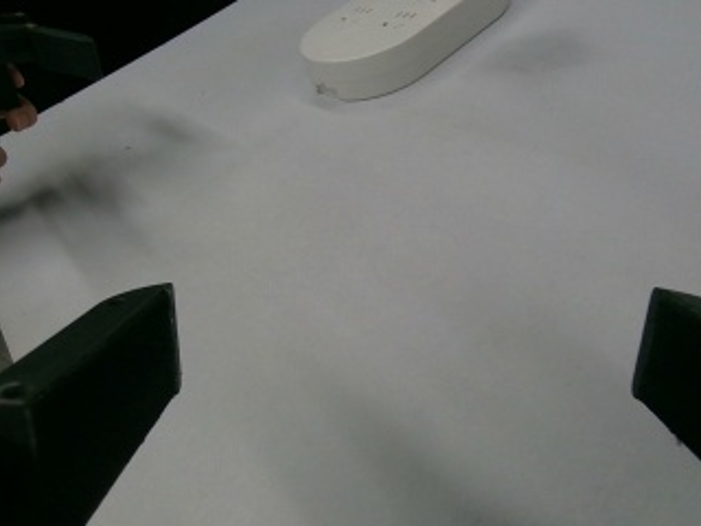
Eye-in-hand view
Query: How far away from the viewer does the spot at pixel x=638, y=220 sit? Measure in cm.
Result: 19.3 cm
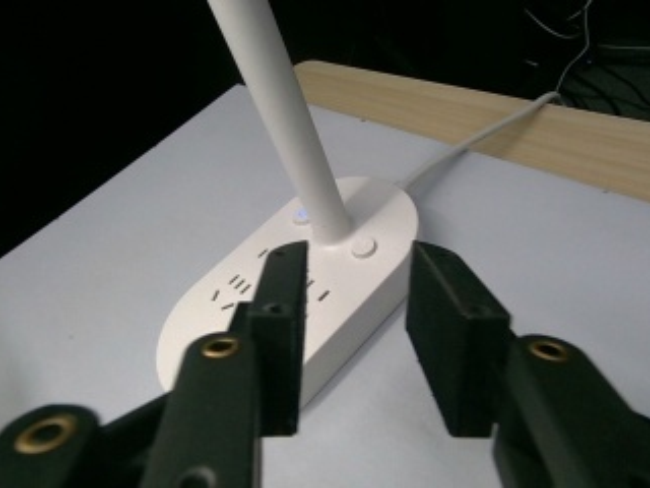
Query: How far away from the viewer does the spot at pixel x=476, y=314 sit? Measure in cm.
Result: 7.4 cm
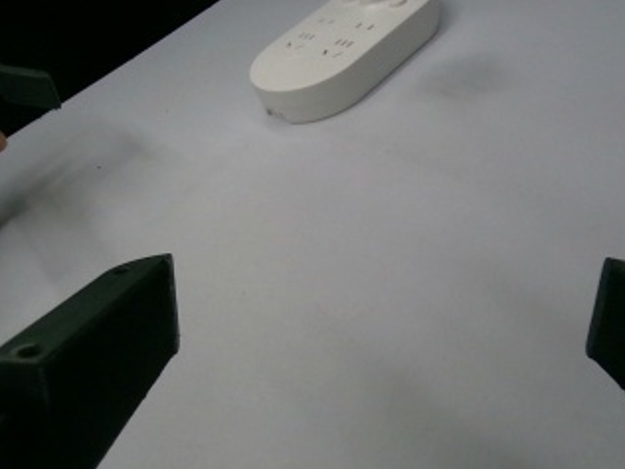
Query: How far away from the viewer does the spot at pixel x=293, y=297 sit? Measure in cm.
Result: 22.6 cm
